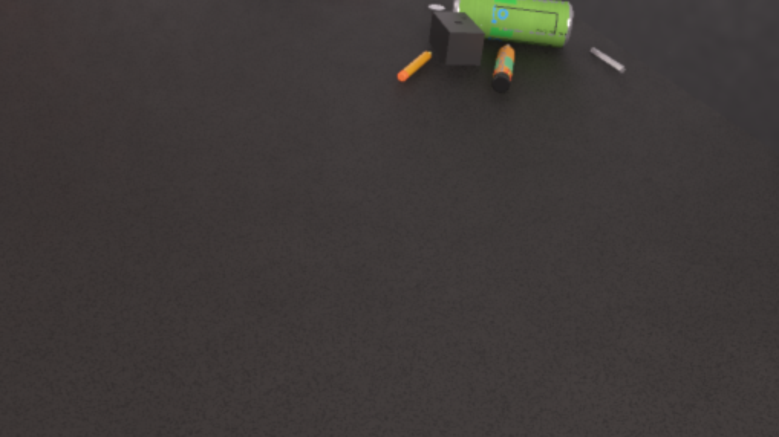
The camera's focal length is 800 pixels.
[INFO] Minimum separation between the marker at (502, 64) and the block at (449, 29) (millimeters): 16 mm
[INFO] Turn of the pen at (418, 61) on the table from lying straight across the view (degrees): 68 deg
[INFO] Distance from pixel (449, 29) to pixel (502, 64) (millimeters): 70 mm
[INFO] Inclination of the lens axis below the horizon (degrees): 32 deg
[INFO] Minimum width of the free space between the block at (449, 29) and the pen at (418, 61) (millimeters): 9 mm
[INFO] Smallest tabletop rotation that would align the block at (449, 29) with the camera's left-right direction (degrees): 78 deg
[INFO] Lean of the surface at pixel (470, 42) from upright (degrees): 0 deg
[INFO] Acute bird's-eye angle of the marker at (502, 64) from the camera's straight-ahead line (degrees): 8 deg
